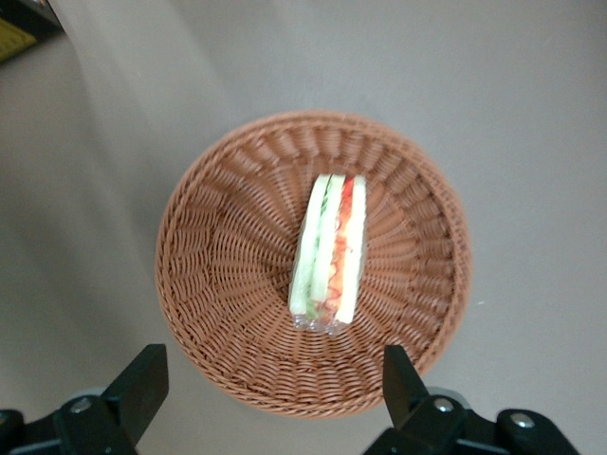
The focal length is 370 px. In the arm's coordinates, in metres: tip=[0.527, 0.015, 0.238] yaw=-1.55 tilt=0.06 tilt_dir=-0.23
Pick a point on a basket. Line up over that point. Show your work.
Basket: pixel (210, 256)
Where the gripper would land: (290, 260)
Error right in the image ≈ -0.084 m
Error up in the image ≈ 0.004 m
Image right, in the arm's axes = (cos(yaw), sin(yaw)) = (cos(-1.55), sin(-1.55)) = (0.021, -1.000)
Image up, in the arm's axes = (-sin(yaw), cos(yaw)) = (1.000, 0.021)
Move = error right * image right + error up * image up = -0.084 * (0.021, -1.000) + 0.004 * (1.000, 0.021) = (0.002, 0.084) m
Target = tip + move = (0.527, 0.015) + (0.002, 0.084) = (0.529, 0.099) m
Length of the move = sqrt(0.002^2 + 0.084^2) = 0.084 m
Already lined up (within 0.02 m)? 0.084 >= 0.02, so no
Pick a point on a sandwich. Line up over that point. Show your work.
Sandwich: pixel (330, 250)
Where the gripper would land: (290, 260)
Error right in the image ≈ 0.034 m
Error up in the image ≈ 0.021 m
Image right, in the arm's axes = (cos(yaw), sin(yaw)) = (cos(-1.55), sin(-1.55)) = (0.021, -1.000)
Image up, in the arm's axes = (-sin(yaw), cos(yaw)) = (1.000, 0.021)
Move = error right * image right + error up * image up = 0.034 * (0.021, -1.000) + 0.021 * (1.000, 0.021) = (0.022, -0.034) m
Target = tip + move = (0.527, 0.015) + (0.022, -0.034) = (0.549, -0.019) m
Length of the move = sqrt(0.022^2 + (-0.034)^2) = 0.040 m
Already lined up (within 0.02 m)? 0.040 >= 0.02, so no
